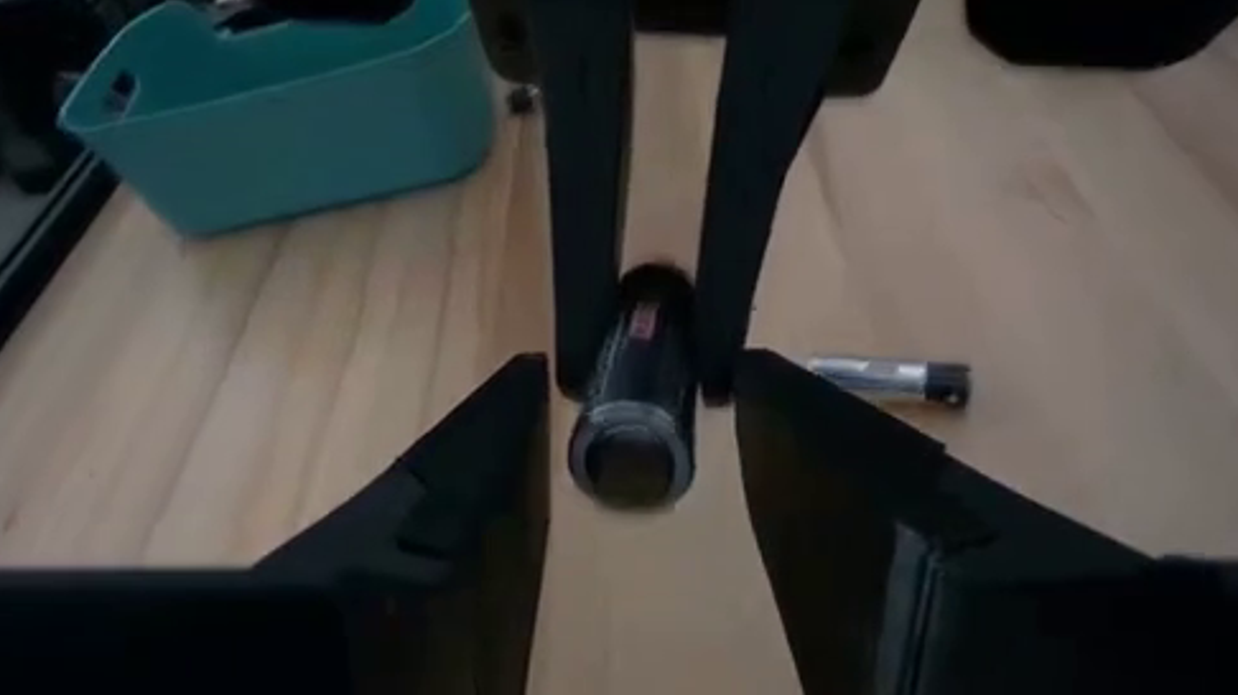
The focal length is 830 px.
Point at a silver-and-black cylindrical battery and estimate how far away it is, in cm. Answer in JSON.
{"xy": [635, 426], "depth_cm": 9.0}
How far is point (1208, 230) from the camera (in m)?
0.287
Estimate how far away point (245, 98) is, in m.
0.347
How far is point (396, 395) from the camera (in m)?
0.312
